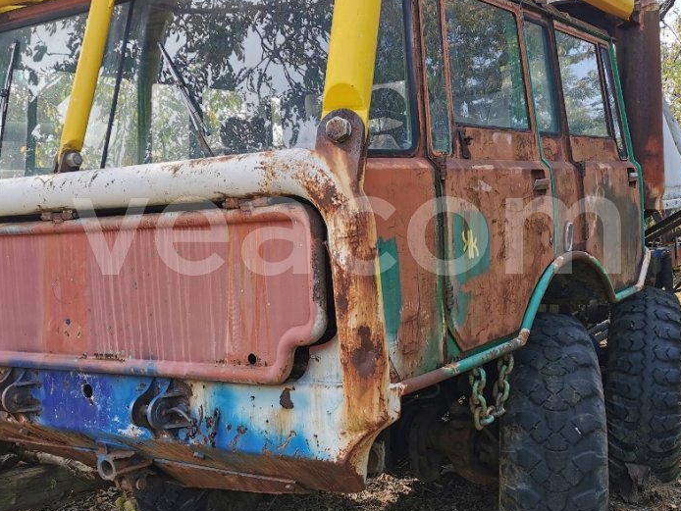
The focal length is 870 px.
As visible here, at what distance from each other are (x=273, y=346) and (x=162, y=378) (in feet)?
1.45

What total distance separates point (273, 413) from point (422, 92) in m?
1.08

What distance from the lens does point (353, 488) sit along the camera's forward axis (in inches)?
96.2

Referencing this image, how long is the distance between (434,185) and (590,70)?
1915 millimetres

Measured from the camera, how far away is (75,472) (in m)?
4.31

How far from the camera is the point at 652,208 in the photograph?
187 inches

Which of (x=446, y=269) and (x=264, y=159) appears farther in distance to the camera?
(x=446, y=269)

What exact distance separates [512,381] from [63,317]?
1570 mm

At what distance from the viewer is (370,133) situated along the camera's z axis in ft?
8.35

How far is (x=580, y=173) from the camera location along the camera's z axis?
3.67 m

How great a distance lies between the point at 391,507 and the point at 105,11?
8.32 ft

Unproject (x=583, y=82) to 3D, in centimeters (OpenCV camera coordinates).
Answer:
(113, -81, 403)

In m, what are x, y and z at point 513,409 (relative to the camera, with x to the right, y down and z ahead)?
(0.61, 0.55, 3.10)

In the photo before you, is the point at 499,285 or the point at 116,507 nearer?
the point at 499,285

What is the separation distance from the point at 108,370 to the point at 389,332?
883 millimetres

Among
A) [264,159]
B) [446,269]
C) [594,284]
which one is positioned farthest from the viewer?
[594,284]

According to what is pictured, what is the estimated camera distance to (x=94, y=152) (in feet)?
10.2

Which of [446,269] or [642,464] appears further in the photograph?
[642,464]

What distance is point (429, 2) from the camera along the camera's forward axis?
2.81 meters

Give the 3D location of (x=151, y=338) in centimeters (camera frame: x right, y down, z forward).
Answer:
(-55, 24, 253)

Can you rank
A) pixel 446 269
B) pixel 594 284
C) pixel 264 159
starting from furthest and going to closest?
pixel 594 284 → pixel 446 269 → pixel 264 159

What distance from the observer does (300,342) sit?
221 centimetres

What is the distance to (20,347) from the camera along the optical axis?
111 inches
